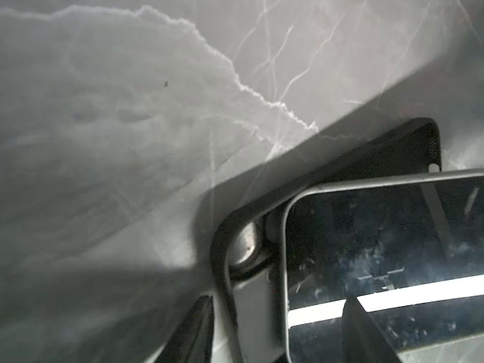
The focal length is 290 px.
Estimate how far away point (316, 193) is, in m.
0.110
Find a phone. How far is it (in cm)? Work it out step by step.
Position in the image: (445, 249)
Opposite edges: (428, 174), (445, 341)
Apparent size = √((445 − 428)² + (341 − 174)²) = 168 px
True size ≈ 6.6 cm
Distance = focal length × true size ÷ apparent size = 290 × 6.6 ÷ 168 = 11.4 cm
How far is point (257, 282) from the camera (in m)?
0.110
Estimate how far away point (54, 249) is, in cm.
7.5
